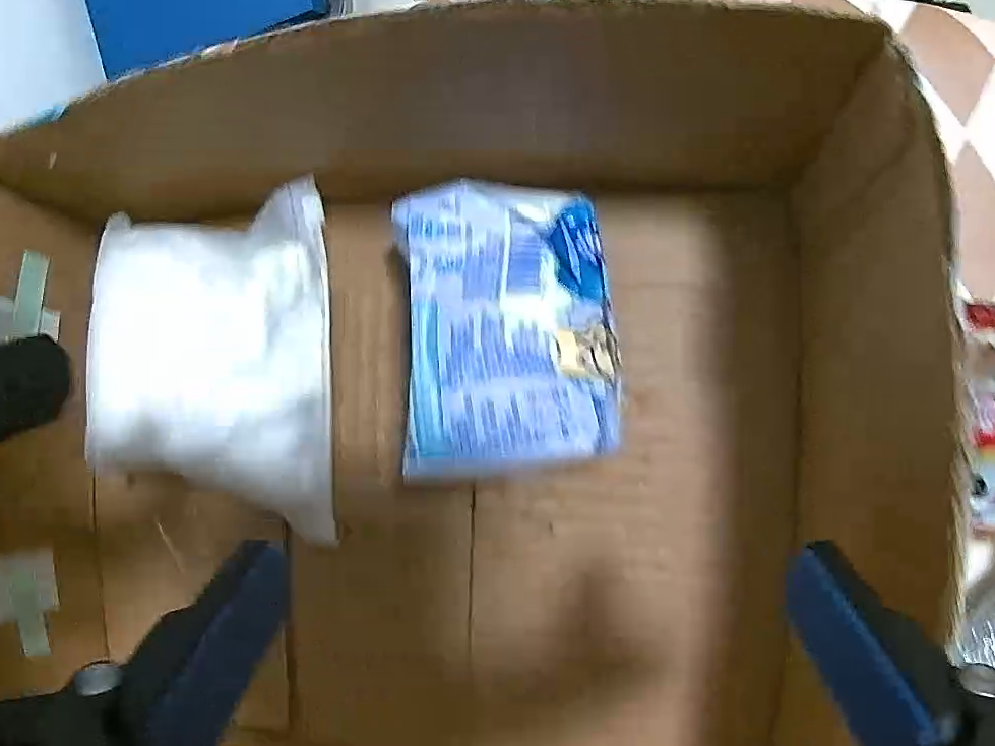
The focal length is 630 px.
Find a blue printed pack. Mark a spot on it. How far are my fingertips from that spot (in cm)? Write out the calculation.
Where the fingertips would meet: pixel (532, 539), depth ~ 12.9 cm
Blue printed pack: pixel (504, 339), depth ~ 20.0 cm
Ahead = object depth - fingertip depth = 20.0 - 12.9 = 7.1 cm
Right of the fingertips ~ -0.8 cm
Down from the fingertips ~ -4.5 cm
Total distance = sqrt(ahead**2 + right**2 + down**2) = sqrt(7.1**2 + (-0.8)**2 + (-4.5)**2) = 8.4 cm
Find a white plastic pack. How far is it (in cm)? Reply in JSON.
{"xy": [204, 359], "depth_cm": 19.2}
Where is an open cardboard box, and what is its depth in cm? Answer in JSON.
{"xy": [876, 309], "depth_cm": 14.5}
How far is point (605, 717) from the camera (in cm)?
21.7
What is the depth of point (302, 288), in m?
0.205
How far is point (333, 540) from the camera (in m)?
0.213
